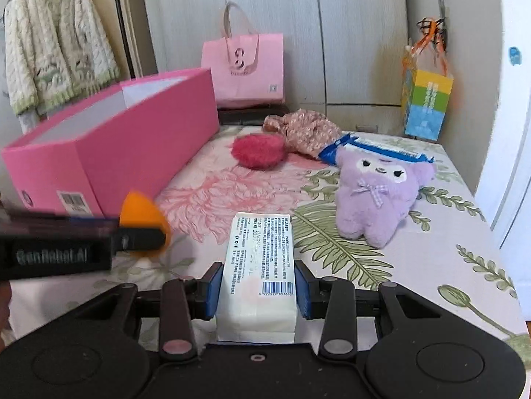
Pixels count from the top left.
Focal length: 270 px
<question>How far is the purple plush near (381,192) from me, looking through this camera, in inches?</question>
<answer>8.3 in</answer>
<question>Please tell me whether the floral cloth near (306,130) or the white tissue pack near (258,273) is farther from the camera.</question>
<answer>The floral cloth</answer>
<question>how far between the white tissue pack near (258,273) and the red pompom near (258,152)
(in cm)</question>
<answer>20.0 cm</answer>
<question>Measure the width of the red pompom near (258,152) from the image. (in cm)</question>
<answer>4.5 cm</answer>
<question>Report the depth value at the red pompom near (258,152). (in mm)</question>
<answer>307 mm</answer>
